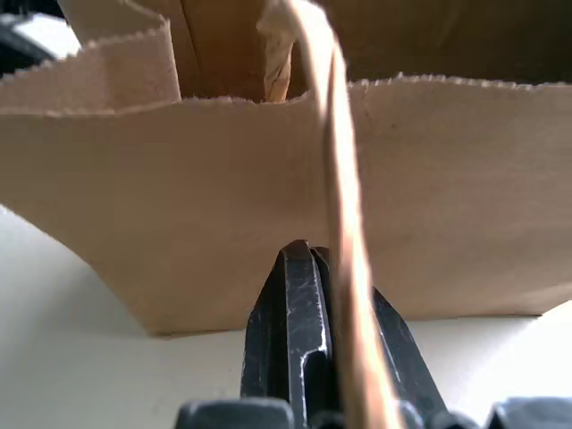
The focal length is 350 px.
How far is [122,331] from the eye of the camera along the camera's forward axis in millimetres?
168

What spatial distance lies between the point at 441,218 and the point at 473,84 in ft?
0.133

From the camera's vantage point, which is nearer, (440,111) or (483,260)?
(440,111)

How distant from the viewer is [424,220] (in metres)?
0.098

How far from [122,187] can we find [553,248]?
13.5 centimetres

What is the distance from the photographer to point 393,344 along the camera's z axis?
0.064 m

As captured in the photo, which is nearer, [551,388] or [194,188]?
[194,188]

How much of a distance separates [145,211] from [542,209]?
0.110 meters

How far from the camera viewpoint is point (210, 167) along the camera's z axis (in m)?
0.080

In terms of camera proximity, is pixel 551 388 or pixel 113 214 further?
pixel 551 388

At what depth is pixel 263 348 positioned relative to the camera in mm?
62

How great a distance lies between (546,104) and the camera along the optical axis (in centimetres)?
7.2

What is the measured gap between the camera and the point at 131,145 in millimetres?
74

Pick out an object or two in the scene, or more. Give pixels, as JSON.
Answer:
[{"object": "twine handle", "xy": [344, 269]}]

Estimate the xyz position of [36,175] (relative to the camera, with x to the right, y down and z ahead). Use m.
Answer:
(-0.056, -0.009, 0.079)

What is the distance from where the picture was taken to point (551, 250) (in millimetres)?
118

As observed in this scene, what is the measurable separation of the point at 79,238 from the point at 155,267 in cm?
2.4

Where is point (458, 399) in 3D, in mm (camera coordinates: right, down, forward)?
(81, 84, 159)
